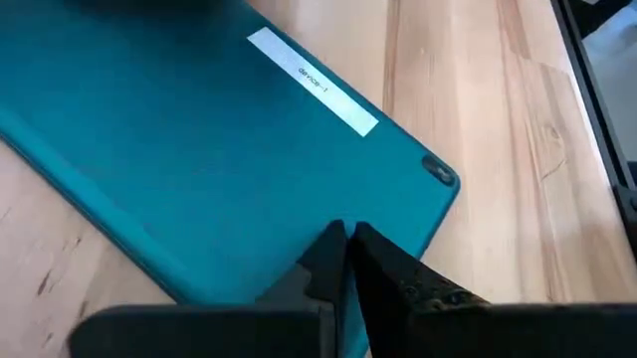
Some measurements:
| the spot at (290, 159) z-depth | 123 mm |
| farther one between the spot at (47, 331) and the white label | the white label |
